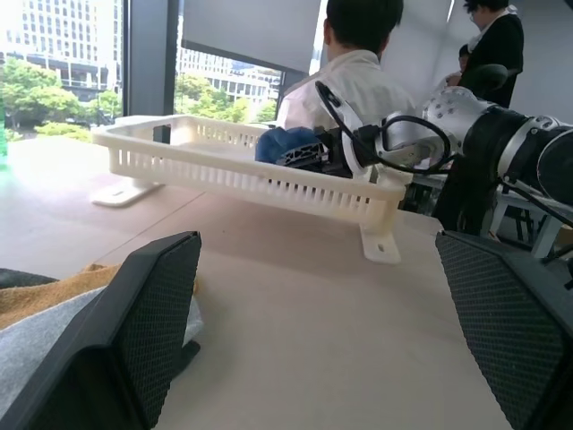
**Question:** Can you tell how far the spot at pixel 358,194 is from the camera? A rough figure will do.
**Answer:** 35 centimetres

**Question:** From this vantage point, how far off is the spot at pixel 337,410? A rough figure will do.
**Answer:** 22 centimetres

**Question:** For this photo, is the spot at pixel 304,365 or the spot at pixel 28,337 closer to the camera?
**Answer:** the spot at pixel 28,337

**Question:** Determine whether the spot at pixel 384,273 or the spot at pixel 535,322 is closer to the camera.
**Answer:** the spot at pixel 535,322

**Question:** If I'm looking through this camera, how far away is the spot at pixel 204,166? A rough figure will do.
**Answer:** 35 centimetres

